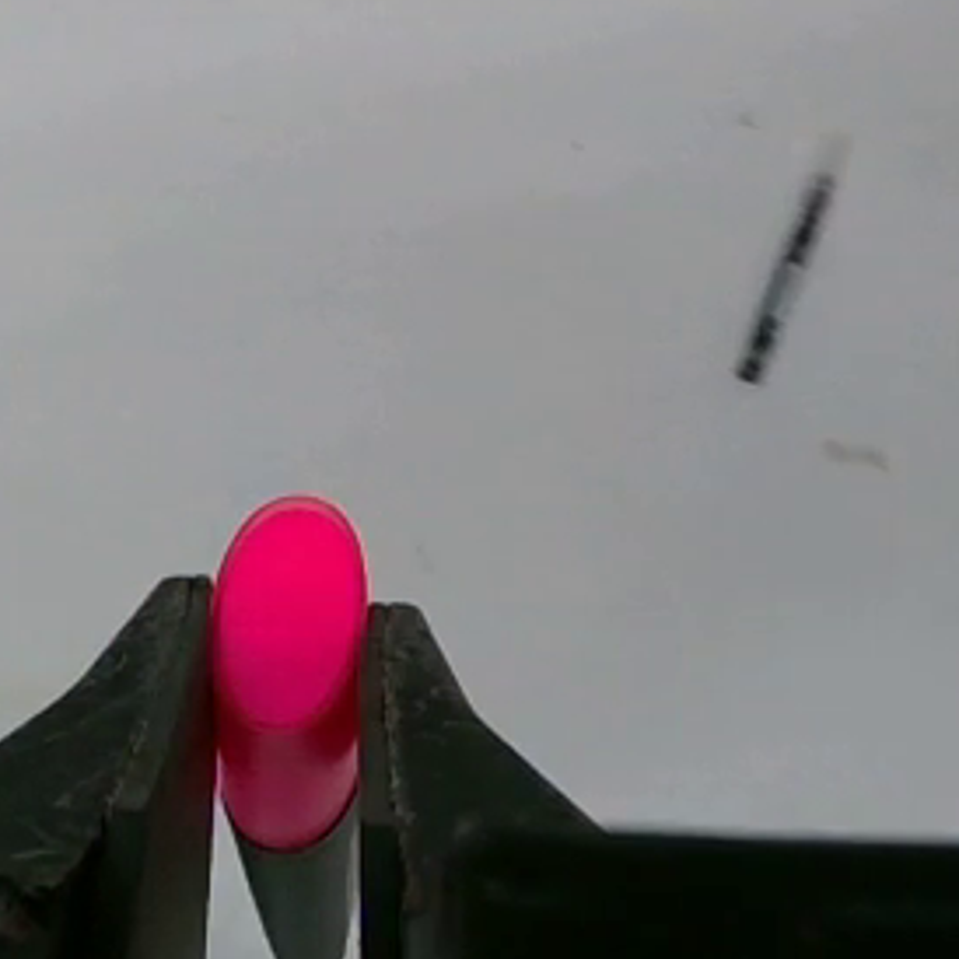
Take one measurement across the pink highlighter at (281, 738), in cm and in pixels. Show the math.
Real size ≈ 1.1 cm
Opposite edges: (217, 735), (360, 742)
Size in the image = √((360 - 217)² + (742 - 735)²) = 143 px
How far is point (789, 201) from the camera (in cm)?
58.0
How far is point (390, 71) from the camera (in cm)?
59.1
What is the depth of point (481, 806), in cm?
8.9
